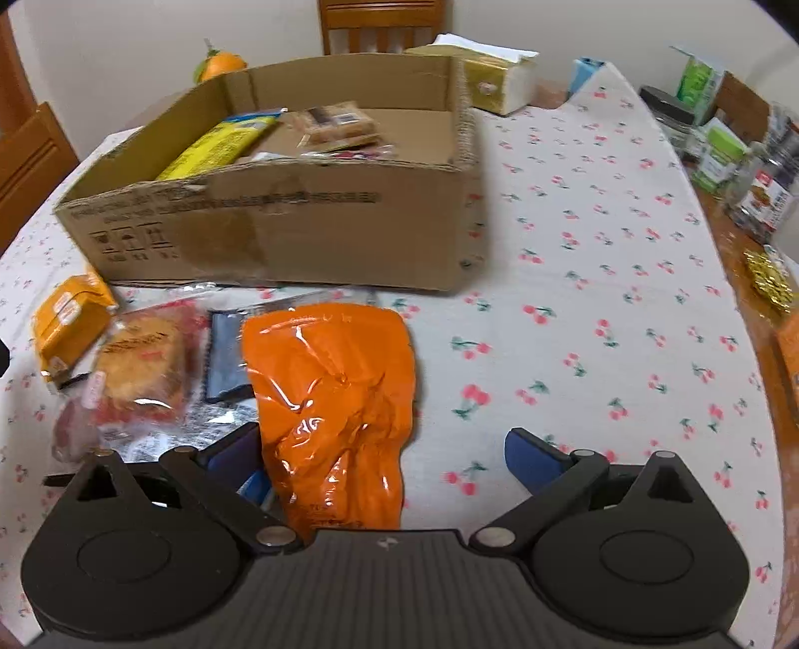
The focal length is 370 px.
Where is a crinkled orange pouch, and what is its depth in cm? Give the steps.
Pixel: (331, 373)
Edge pixels: (260, 427), (411, 409)
Apparent span = sqrt((411 - 260)^2 + (427 - 409)^2) = 152 px
Physical span ≈ 5.5 cm
Depth = focal length * physical span / apparent span = 370 * 5.5 / 152 = 13.4 cm
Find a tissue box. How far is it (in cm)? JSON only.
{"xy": [500, 75], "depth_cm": 29.2}
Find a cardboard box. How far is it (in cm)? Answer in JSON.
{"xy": [284, 219], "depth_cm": 16.1}
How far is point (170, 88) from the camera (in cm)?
104.0
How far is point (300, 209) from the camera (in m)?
0.155
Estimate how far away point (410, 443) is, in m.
0.154
